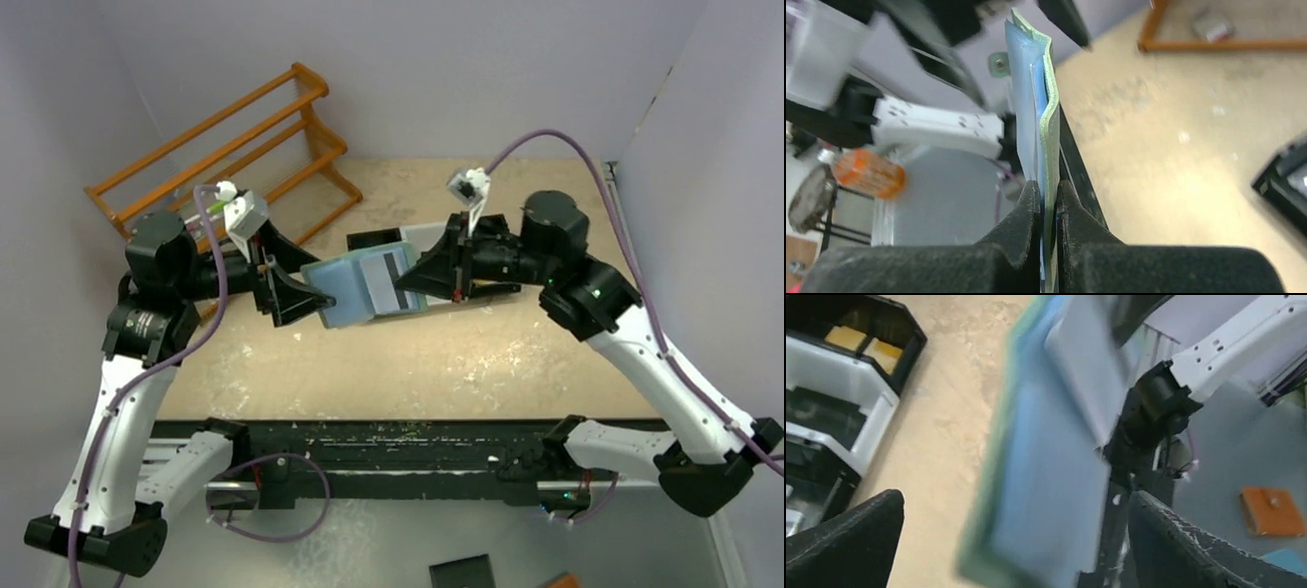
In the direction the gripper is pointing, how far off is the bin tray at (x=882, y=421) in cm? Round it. 29
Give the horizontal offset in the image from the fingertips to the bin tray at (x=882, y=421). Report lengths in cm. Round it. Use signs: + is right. -19
